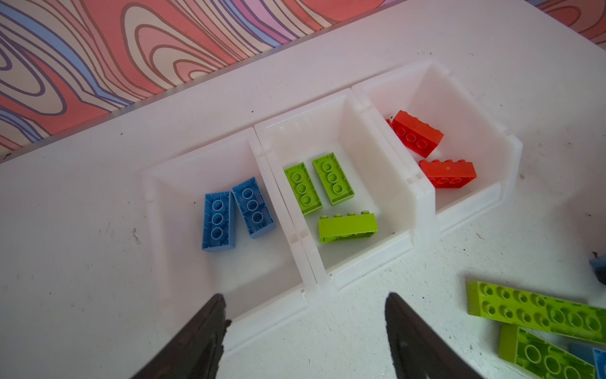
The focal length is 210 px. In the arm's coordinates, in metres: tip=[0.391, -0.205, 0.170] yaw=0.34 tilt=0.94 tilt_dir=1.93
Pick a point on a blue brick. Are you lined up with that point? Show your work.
Blue brick: at (259, 223)
Where the gripper would land if lowered vertically: (305, 305)
Gap right in the picture ≈ -0.053 m
Gap up in the picture ≈ 0.079 m
Picture right, in the arm's axes = (cos(yaw), sin(yaw)) = (cos(0.34), sin(0.34)) = (0.943, 0.333)
Picture up, in the arm's axes = (-sin(yaw), cos(yaw)) = (-0.333, 0.943)
Move = gap right * picture right + gap up * picture up = -0.053 * (0.943, 0.333) + 0.079 * (-0.333, 0.943) = (-0.076, 0.057) m
Goal = tip + move = (0.391, -0.205) + (-0.076, 0.057) = (0.315, -0.148) m
Length of the move = sqrt((-0.076)^2 + 0.057^2) = 0.095 m
Lined up (within 0.02 m)? 0.095 >= 0.02, so no
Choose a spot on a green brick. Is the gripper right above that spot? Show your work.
Green brick: at (333, 179)
Where the gripper would land if lowered vertically: (305, 305)
Gap right in the picture ≈ 0.038 m
Gap up in the picture ≈ 0.136 m
Picture right, in the arm's axes = (cos(yaw), sin(yaw)) = (cos(0.34), sin(0.34)) = (0.943, 0.333)
Picture up, in the arm's axes = (-sin(yaw), cos(yaw)) = (-0.333, 0.943)
Move = gap right * picture right + gap up * picture up = 0.038 * (0.943, 0.333) + 0.136 * (-0.333, 0.943) = (-0.009, 0.141) m
Goal = tip + move = (0.391, -0.205) + (-0.009, 0.141) = (0.382, -0.064) m
Length of the move = sqrt((-0.009)^2 + 0.141^2) = 0.141 m
Lined up (within 0.02 m)? 0.141 >= 0.02, so no
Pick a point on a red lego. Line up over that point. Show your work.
Red lego: at (449, 174)
Where the gripper would land if lowered vertically: (305, 305)
Gap right in the picture ≈ 0.171 m
Gap up in the picture ≈ 0.127 m
Picture right, in the arm's axes = (cos(yaw), sin(yaw)) = (cos(0.34), sin(0.34)) = (0.943, 0.333)
Picture up, in the arm's axes = (-sin(yaw), cos(yaw)) = (-0.333, 0.943)
Move = gap right * picture right + gap up * picture up = 0.171 * (0.943, 0.333) + 0.127 * (-0.333, 0.943) = (0.119, 0.177) m
Goal = tip + move = (0.391, -0.205) + (0.119, 0.177) = (0.510, -0.028) m
Length of the move = sqrt(0.119^2 + 0.177^2) = 0.213 m
Lined up before the move (within 0.02 m)? 0.213 >= 0.02, so no
